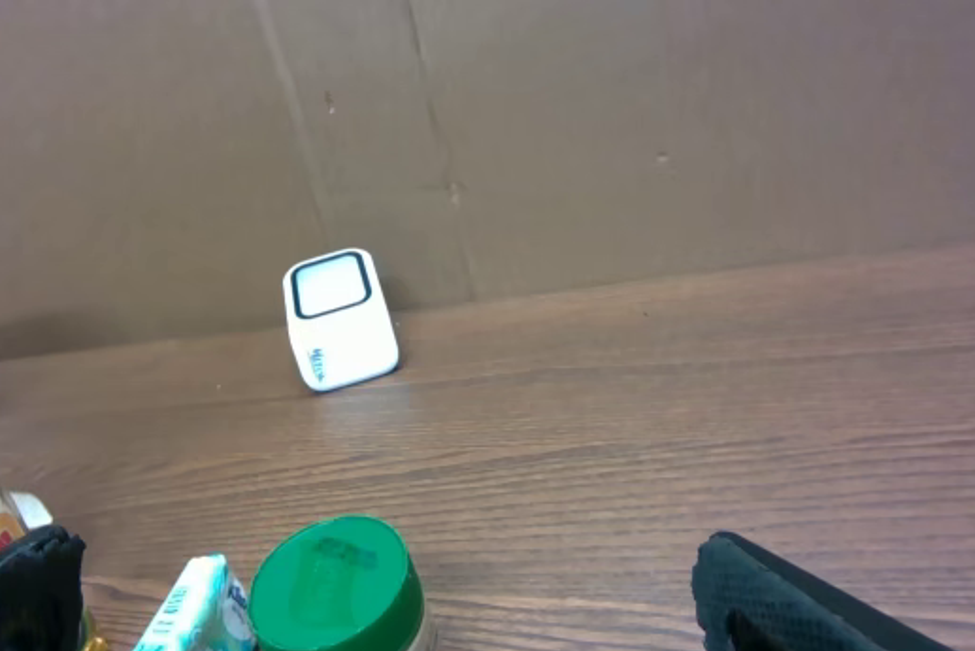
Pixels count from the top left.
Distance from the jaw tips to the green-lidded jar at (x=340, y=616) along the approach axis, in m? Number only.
0.086
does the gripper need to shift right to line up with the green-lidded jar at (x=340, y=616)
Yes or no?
no
